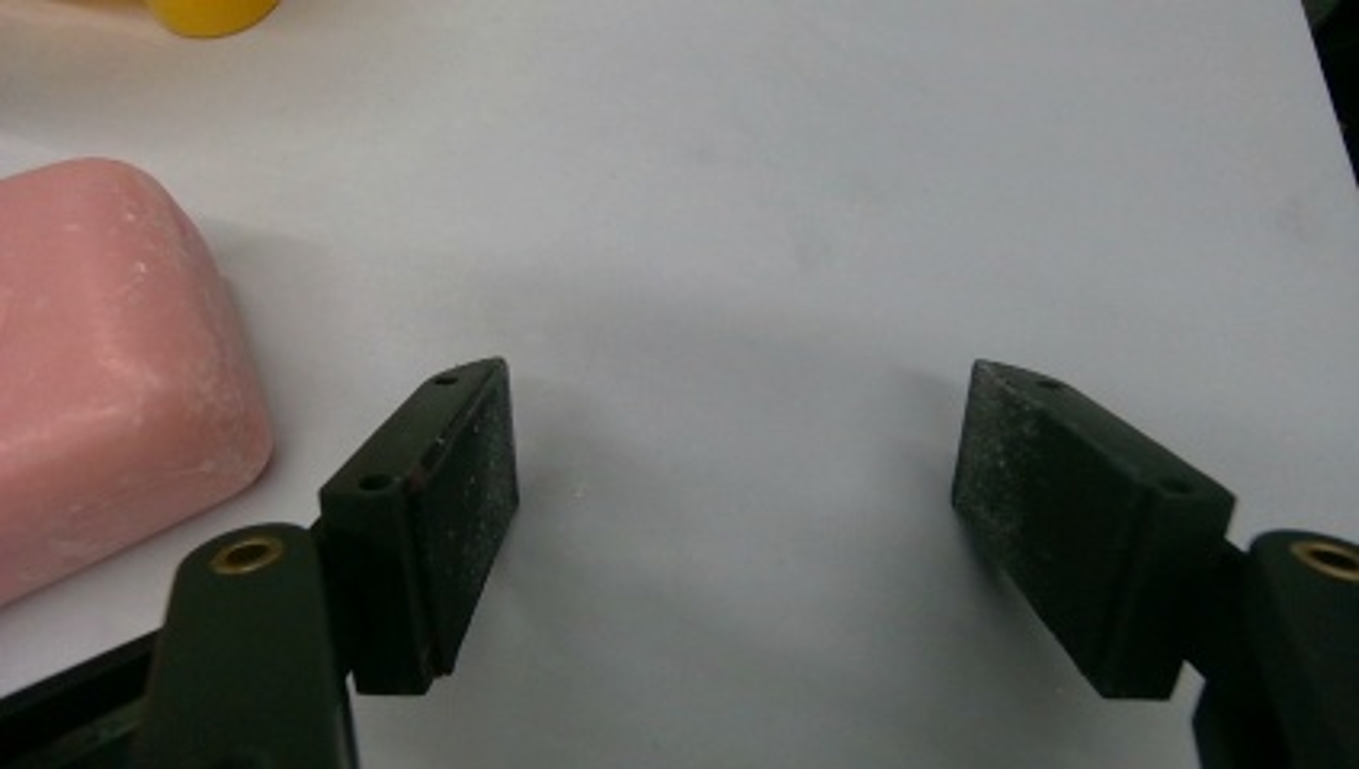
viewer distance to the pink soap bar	8.4 centimetres
